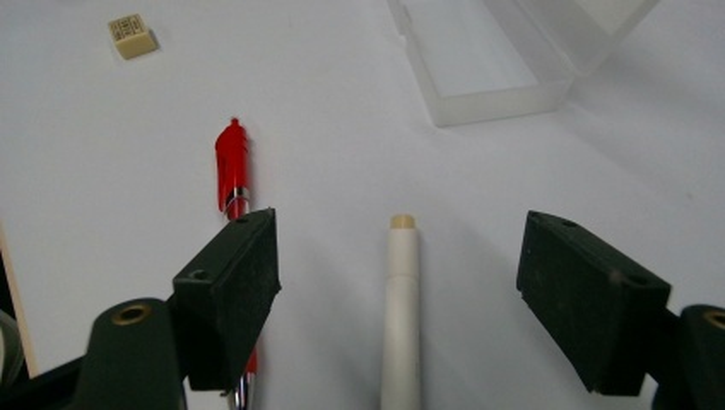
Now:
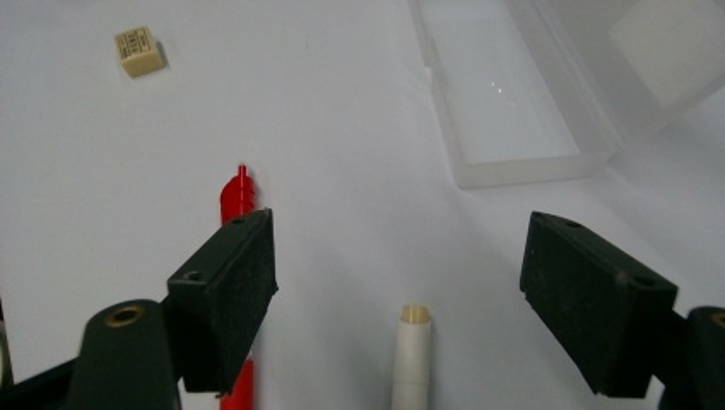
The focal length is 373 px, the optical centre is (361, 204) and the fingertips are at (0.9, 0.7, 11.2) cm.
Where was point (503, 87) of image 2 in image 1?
[466, 41]
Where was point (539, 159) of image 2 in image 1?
[507, 92]
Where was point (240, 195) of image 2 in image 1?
[234, 142]
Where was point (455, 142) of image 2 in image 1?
[430, 87]
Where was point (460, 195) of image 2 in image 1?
[439, 133]
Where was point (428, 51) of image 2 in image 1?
[403, 21]
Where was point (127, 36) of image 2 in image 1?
[120, 22]
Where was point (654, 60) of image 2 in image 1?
out of view
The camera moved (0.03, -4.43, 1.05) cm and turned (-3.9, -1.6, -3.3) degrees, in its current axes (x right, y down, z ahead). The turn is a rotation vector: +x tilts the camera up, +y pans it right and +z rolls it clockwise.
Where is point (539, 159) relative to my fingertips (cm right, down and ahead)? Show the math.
In image 1: (507, 92)
Lens distortion: small
Corrected for the turn = (507, 92) rotated by (3.9, 1.6, 3.3) degrees = (530, 71)
Disparity in y = 71 - 159 = -88 px
Pixels from centre = 71 - 204 = -133 px
Depth = (focal length · move down - pixels from centre · move ahead) / disparity = (373 · (-4.43) - (-133) · 1.05) / (-88) = (-1652.39 - (-139.65)) / (-88) = -1512.74 / (-88) = 17.2 cm
Right of the camera = (x - centre x) · depth / focal length = (539 - 361) · 17.2 / 373 = 8.2 cm
Down from the camera = (y - centre y) · depth / focal length = (159 - 204) · 17.2 / 373 = -2.1 cm
Offset = (right, down, depth) - fingertips = (8.2, -2.1, 17.2) - (0.9, 0.7, 11.2) = (7.3, -2.8, 6.0) cm
Is that point where the fingertips would close? no
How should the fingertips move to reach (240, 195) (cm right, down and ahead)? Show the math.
In image 1: (234, 142)
Lens distortion: small
Corrected for the turn = (234, 142) rotated by (3.9, 1.6, 3.3) degrees = (248, 109)
Disparity in y = 109 - 195 = -86 px
Pixels from centre = 109 - 204 = -95 px
Depth = (focal length · move down - pixels from centre · move ahead) / disparity = (373 · (-4.43) - (-95) · 1.05) / (-86) = (-1652.39 - (-99.75)) / (-86) = -1552.64 / (-86) = 18.1 cm
Right of the camera = (x - centre x) · depth / focal length = (240 - 361) · 18.1 / 373 = -5.9 cm
Down from the camera = (y - centre y) · depth / focal length = (195 - 204) · 18.1 / 373 = -0.4 cm
Offset = (right, down, depth) - fingertips = (-5.9, -0.4, 18.1) - (0.9, 0.7, 11.2) = (-6.8, -1.1, 6.9) cm
Is that point where the fingertips would close? no
